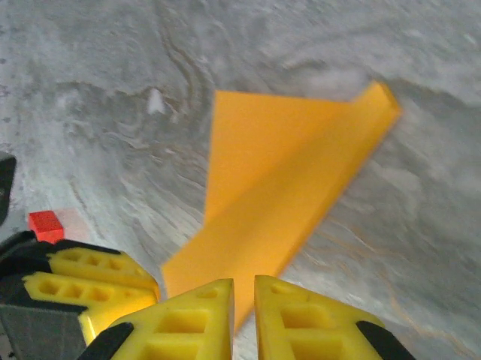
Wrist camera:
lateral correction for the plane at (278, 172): right
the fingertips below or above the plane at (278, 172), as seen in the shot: below
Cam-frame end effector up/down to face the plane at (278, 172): up
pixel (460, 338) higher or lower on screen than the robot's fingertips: lower
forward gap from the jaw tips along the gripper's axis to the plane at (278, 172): 2.0in
